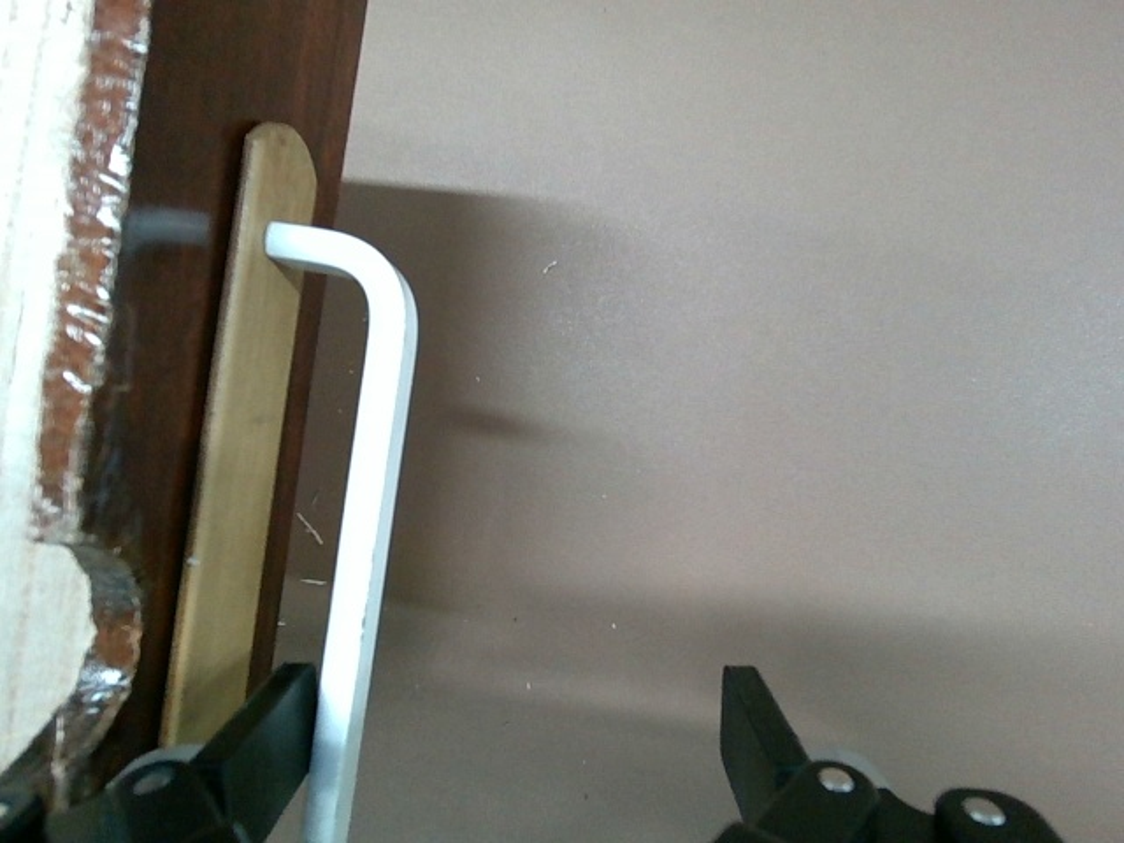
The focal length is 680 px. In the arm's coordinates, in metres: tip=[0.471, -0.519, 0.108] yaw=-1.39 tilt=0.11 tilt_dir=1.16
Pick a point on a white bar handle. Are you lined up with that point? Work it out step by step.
White bar handle: at (302, 246)
Spot straight below the gripper: (568, 573)
Offset right in the picture ≈ -0.038 m
Offset up in the picture ≈ 0.100 m
Picture right, in the arm's axes = (cos(yaw), sin(yaw)) = (cos(-1.39), sin(-1.39)) = (0.180, -0.984)
Picture up, in the arm's axes = (-sin(yaw), cos(yaw)) = (0.984, 0.180)
Move = offset right × picture right + offset up × picture up = -0.038 × (0.180, -0.984) + 0.100 × (0.984, 0.180) = (0.092, 0.055) m
New position = tip + move = (0.471, -0.519) + (0.092, 0.055) = (0.563, -0.464) m
Length of the move = √(0.092² + 0.055²) = 0.107 m
Lined up (within 0.02 m)? 0.107 ≥ 0.02, so no
